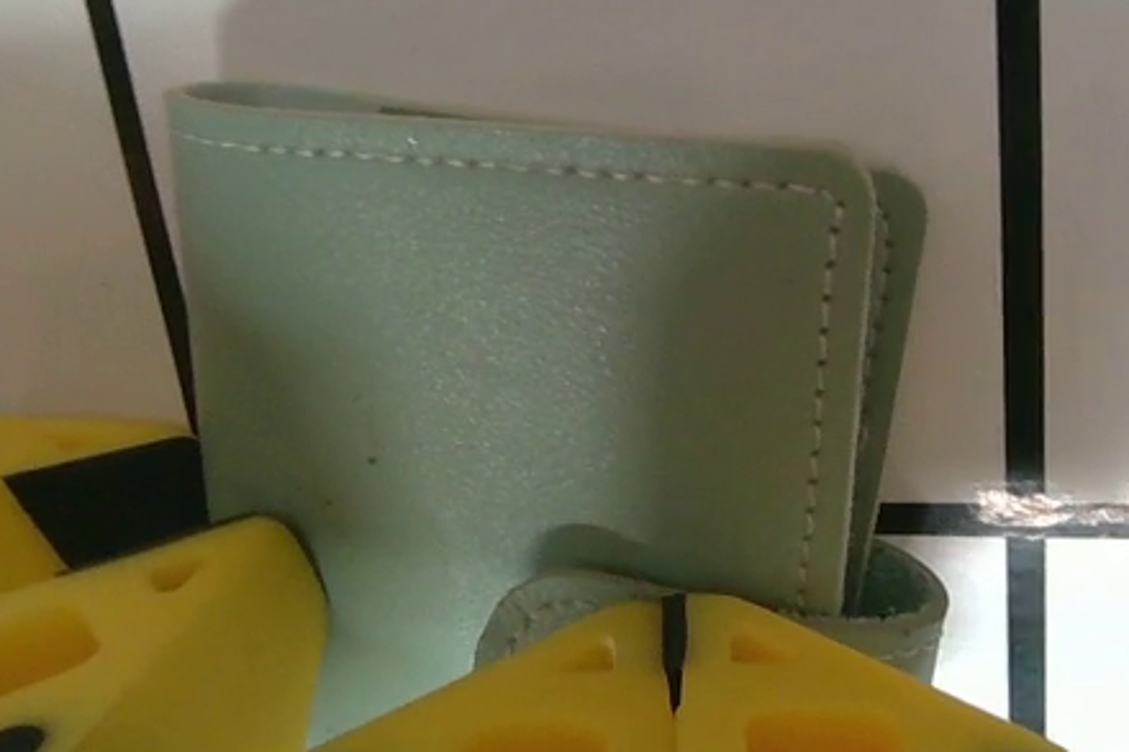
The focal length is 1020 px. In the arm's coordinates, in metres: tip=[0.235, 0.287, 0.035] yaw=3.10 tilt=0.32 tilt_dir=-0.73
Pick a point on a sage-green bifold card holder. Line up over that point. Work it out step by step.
Sage-green bifold card holder: pixel (509, 352)
Where the gripper would land: (728, 529)
Offset right in the picture ~ -0.017 m
Offset up in the picture ~ 0.026 m
Picture right, in the arm's axes = (cos(yaw), sin(yaw)) = (cos(3.10), sin(3.10)) = (-0.999, 0.042)
Picture up, in the arm's axes = (-sin(yaw), cos(yaw)) = (-0.042, -0.999)
Move = offset right * picture right + offset up * picture up = -0.017 * (-0.999, 0.042) + 0.026 * (-0.042, -0.999) = (0.016, -0.027) m
New position = tip + move = (0.235, 0.287) + (0.016, -0.027) = (0.251, 0.260) m
Distance to move = sqrt(0.016**2 + (-0.027)**2) = 0.031 m
Lined up before moving (within 0.02 m)? 0.031 >= 0.02, so no
